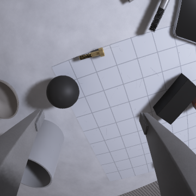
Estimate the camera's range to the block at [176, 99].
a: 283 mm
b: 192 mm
a: 283 mm
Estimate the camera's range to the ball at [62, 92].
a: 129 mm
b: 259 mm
b: 259 mm
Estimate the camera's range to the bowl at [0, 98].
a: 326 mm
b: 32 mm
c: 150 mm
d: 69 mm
a: 326 mm
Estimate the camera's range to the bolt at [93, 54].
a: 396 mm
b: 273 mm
b: 273 mm
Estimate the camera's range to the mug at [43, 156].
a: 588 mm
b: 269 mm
b: 269 mm
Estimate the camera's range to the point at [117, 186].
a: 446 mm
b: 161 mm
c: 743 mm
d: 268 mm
a: 446 mm
